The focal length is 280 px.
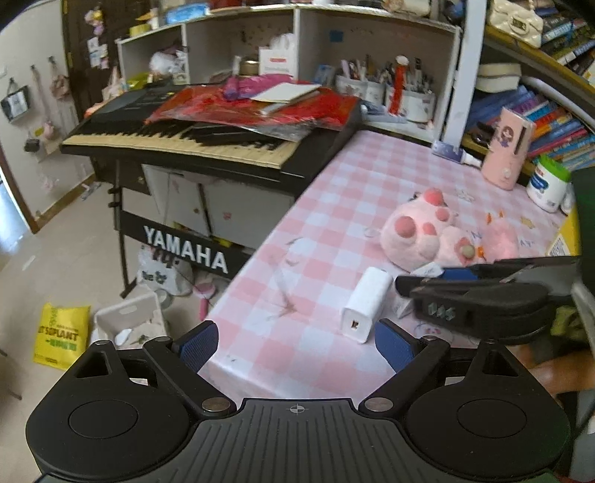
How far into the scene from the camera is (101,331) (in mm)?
863

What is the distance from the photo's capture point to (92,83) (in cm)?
119.6

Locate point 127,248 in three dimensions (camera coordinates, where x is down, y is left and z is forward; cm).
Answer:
(-4.1, 90.0, 126.5)

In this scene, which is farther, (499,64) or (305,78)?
(305,78)

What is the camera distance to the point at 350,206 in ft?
1.217

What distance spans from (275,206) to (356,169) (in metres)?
0.591

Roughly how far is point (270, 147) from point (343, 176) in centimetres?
13.8

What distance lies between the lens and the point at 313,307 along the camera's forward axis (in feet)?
0.845

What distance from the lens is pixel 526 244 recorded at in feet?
1.106

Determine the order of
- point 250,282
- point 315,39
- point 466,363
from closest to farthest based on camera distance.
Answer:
point 466,363
point 250,282
point 315,39

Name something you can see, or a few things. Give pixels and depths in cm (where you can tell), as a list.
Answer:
- black Yamaha keyboard (193, 145): 48.3 cm
- notebook (286, 93): 53.0 cm
- yellow bag (61, 336)
- tiled floor (67, 238): 139.2 cm

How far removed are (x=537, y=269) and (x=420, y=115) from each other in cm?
68.0

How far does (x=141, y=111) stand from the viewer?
62.3 cm

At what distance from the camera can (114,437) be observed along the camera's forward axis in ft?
0.132

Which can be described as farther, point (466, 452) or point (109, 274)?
point (109, 274)

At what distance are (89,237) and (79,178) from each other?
79.2 centimetres

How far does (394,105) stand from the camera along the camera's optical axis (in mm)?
526

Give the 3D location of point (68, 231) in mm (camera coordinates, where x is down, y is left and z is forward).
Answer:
(-176, 1605, 1440)
